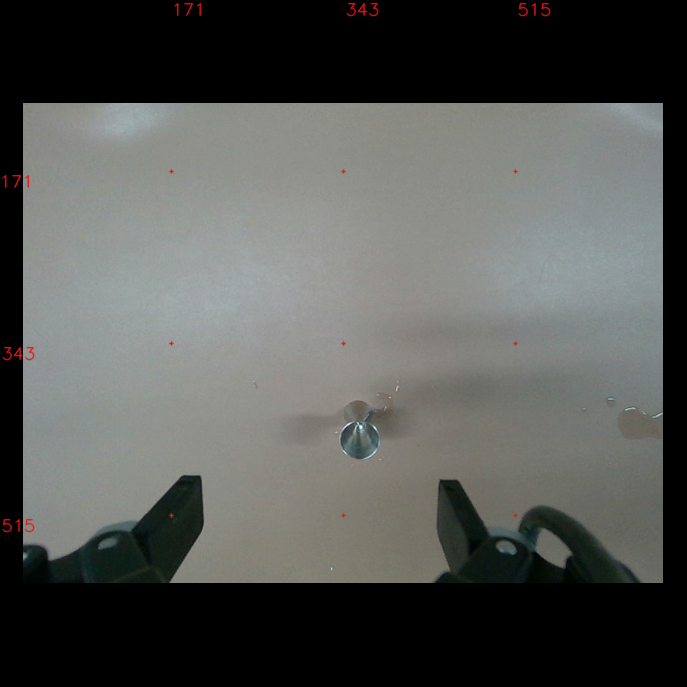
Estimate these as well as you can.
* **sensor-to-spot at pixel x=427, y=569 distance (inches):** 24.1
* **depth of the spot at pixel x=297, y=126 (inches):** 21.9
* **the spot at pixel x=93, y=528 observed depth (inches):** 24.2
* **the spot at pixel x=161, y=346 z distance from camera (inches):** 23.2
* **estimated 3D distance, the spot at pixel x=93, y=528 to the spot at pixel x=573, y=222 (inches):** 33.5
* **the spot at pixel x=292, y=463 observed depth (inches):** 23.7
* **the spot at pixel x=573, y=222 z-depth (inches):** 22.2
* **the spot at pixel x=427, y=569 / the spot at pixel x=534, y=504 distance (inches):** 7.5
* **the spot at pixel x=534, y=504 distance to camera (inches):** 23.8
